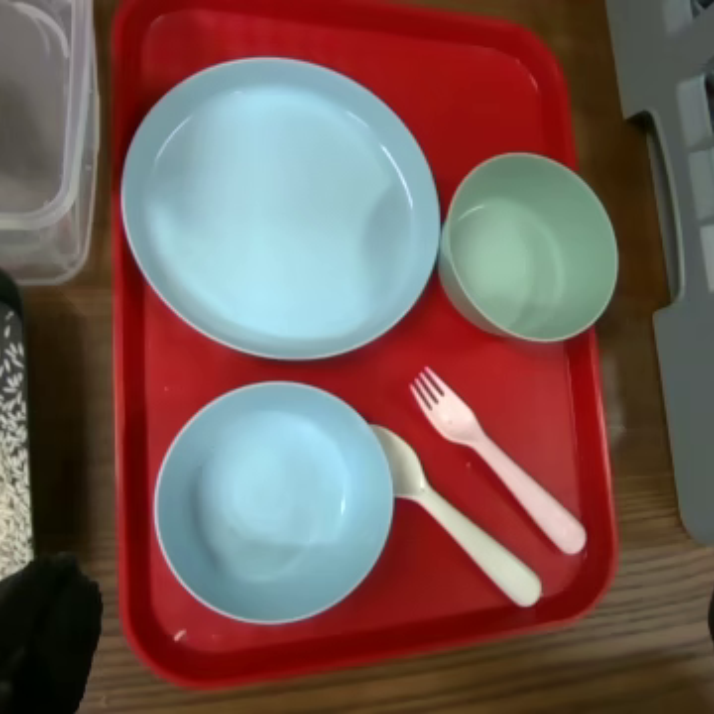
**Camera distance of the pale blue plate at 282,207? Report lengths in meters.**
It's 0.393 m away.

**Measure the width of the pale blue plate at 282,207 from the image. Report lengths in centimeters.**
Around 18.4 cm across.

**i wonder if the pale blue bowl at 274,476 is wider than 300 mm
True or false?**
False.

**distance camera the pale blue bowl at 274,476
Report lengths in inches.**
14.5 in or so.

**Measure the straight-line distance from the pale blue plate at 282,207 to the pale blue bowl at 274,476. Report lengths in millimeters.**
Somewhere around 162 mm.

